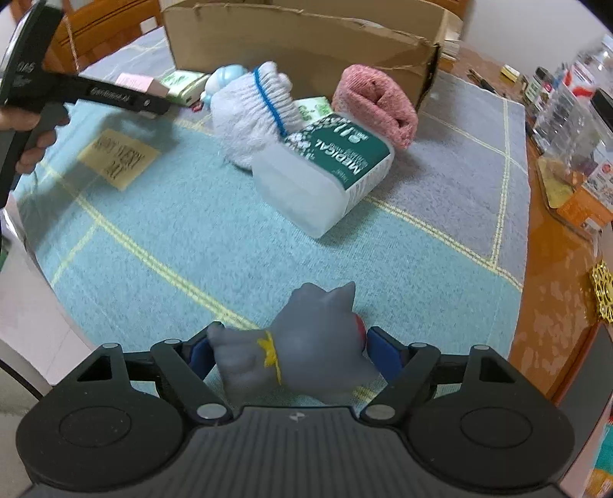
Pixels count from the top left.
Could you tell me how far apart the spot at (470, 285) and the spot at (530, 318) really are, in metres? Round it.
Best guess: 0.07 metres.

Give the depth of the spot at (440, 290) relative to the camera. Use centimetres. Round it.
I'd say 18 centimetres.

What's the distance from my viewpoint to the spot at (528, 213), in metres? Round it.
Close to 0.21 metres.

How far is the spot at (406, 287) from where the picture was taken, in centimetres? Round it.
It's 18 centimetres away.

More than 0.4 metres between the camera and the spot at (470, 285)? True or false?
False

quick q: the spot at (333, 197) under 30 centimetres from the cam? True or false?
True

